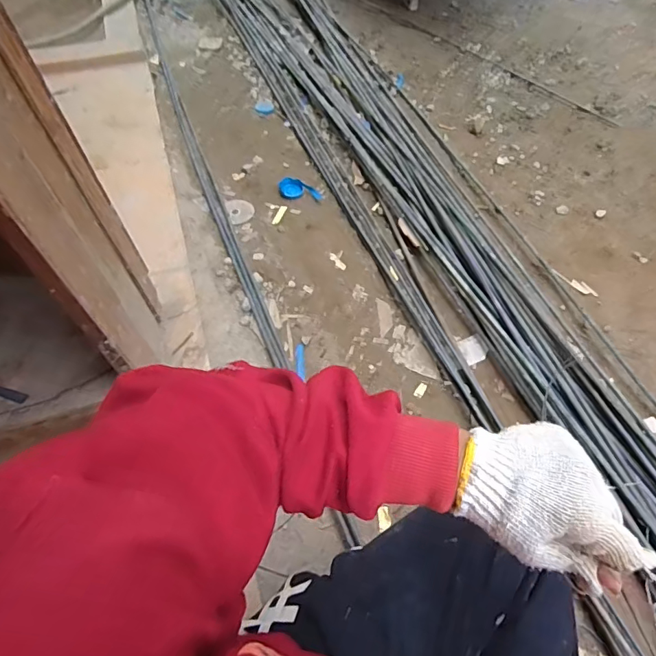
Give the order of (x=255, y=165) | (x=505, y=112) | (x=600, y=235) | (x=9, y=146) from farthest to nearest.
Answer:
(x=505, y=112) > (x=255, y=165) > (x=600, y=235) > (x=9, y=146)

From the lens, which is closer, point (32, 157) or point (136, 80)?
point (32, 157)

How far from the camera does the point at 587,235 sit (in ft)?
3.37

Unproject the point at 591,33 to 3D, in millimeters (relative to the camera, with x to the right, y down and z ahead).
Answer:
(998, -1114, 1637)

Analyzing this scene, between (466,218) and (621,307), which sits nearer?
(621,307)

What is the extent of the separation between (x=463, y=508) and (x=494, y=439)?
52 millimetres

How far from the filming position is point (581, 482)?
0.916 ft

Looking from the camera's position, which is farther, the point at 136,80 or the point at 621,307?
the point at 136,80

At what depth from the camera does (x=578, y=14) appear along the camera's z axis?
1.73 m

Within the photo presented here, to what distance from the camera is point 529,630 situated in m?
0.46

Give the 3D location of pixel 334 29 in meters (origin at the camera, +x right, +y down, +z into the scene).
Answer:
(0.033, -1.039, 1.641)

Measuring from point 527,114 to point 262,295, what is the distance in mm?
1013

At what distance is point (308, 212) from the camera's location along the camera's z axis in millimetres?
1105

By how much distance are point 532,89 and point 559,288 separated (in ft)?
2.86

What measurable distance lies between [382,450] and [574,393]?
1.977ft

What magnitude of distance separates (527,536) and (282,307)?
0.70 meters

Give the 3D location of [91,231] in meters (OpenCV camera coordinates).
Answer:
(-0.293, -0.124, 0.651)

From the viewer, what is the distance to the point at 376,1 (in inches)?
73.21

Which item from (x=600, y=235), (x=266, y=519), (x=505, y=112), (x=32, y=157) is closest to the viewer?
(x=266, y=519)

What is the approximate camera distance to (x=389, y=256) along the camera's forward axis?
1.01 meters

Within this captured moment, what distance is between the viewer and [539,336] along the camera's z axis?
2.770 ft

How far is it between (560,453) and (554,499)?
0.113 feet

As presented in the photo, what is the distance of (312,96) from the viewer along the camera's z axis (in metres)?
1.38
